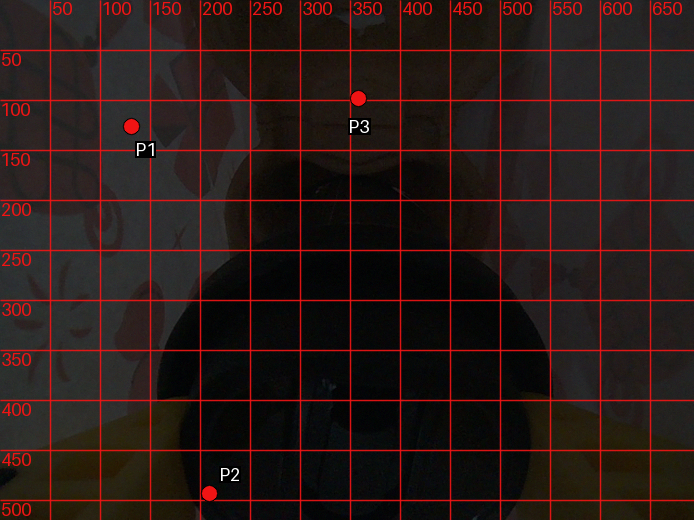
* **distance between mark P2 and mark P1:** 8.8 centimeters.
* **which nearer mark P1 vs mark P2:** Mark P2.
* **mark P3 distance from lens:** 13.9 centimeters.
